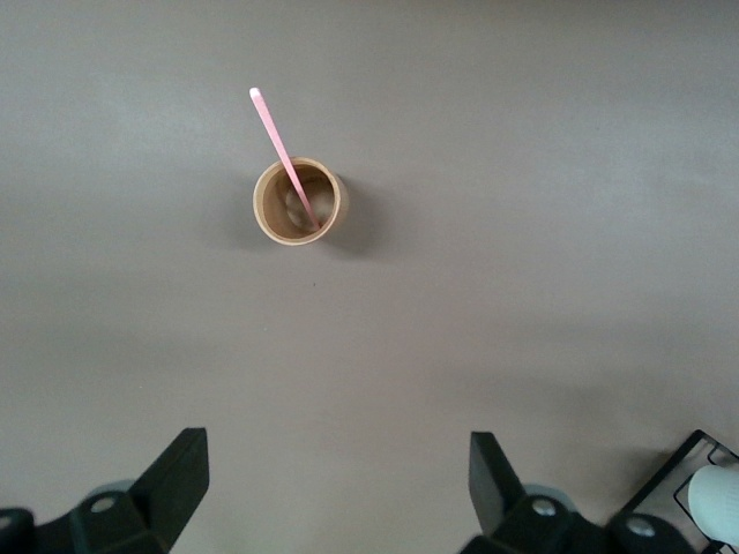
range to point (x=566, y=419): 58.3 cm.
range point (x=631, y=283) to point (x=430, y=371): 27.2 cm.
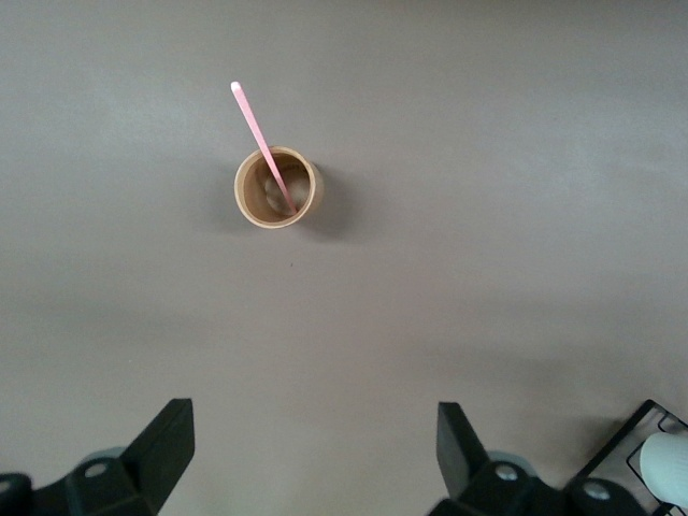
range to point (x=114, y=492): 9.8 cm.
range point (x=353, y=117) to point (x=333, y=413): 40.7 cm.
